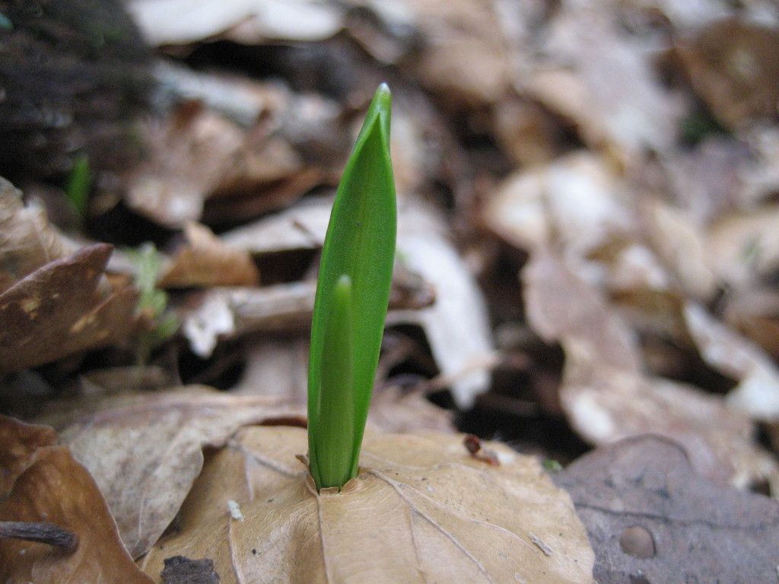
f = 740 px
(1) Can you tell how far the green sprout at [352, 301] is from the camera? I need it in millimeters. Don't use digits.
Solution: Eighty-seven millimetres
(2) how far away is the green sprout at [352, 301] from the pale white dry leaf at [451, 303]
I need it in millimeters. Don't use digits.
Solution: Sixty-seven millimetres
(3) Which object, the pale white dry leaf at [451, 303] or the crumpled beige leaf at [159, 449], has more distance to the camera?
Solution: The pale white dry leaf
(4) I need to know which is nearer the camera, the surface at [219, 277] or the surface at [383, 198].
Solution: The surface at [383, 198]
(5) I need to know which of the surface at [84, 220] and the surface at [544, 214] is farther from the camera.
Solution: The surface at [544, 214]
